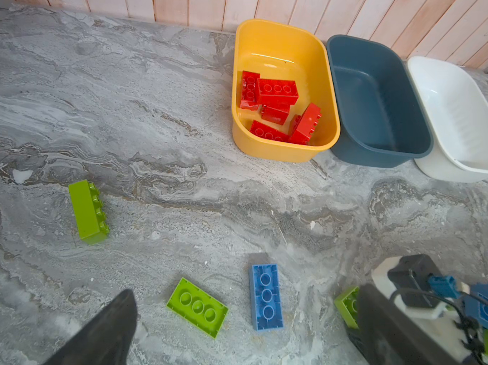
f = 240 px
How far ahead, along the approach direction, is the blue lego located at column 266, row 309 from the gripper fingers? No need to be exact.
11 cm forward.
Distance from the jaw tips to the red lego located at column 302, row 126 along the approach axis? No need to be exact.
Something like 27 cm.
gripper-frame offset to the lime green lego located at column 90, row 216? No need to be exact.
It's 17 cm to the left, 8 cm down and 15 cm forward in the gripper's frame.
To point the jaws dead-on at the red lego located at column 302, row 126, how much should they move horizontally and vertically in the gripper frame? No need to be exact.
Aligning the claw with the red lego located at column 302, row 126 in the gripper's frame takes 8 cm to the right and 3 cm down.
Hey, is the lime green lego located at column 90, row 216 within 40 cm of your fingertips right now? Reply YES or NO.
YES
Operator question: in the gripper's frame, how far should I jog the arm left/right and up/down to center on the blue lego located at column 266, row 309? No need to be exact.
The sideways and vertical offset from the gripper's axis to the blue lego located at column 266, row 309 is 2 cm to the right and 18 cm down.
